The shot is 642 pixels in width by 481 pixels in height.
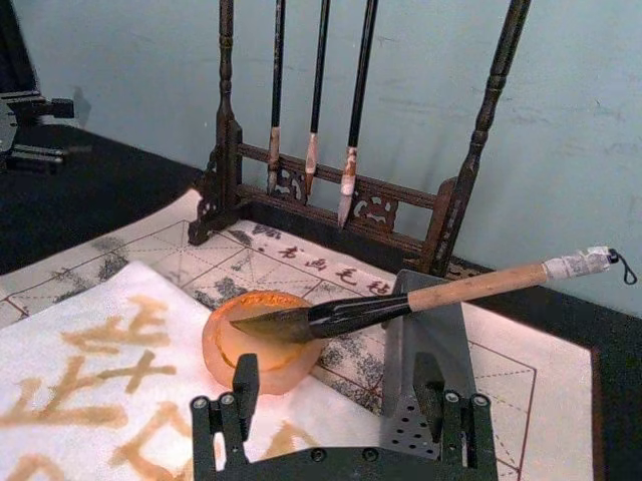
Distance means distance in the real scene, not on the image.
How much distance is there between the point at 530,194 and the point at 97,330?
1.401 feet

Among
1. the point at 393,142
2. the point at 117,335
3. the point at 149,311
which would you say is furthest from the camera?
the point at 393,142

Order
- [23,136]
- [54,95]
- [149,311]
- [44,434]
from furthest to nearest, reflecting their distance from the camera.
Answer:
[54,95], [23,136], [149,311], [44,434]

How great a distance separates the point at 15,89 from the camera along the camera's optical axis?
2.625 ft

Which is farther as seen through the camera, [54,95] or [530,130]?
[54,95]

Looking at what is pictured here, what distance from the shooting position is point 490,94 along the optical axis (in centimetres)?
29.0

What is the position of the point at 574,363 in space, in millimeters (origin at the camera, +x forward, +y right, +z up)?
(326, 213, -102)

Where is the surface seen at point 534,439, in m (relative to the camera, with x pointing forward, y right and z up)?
(0.263, 0.145, -0.134)

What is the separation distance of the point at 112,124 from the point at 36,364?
1.908 feet

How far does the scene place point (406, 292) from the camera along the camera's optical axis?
28.4 centimetres

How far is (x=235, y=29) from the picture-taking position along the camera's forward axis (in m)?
0.518

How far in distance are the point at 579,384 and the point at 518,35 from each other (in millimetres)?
266

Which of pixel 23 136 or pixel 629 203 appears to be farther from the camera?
pixel 23 136

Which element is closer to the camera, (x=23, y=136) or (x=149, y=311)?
(x=149, y=311)

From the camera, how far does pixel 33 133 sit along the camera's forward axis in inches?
29.82

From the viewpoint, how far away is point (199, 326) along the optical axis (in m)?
0.327

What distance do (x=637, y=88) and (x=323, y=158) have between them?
32.8 cm

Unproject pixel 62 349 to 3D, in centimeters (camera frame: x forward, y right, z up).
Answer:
(29.8, -19.5, -8.2)

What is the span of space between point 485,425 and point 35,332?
0.332m

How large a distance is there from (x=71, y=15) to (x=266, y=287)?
644 mm

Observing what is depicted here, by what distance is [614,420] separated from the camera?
28.4 cm

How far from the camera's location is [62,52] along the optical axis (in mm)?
733

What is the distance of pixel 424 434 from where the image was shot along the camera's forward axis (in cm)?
22.0
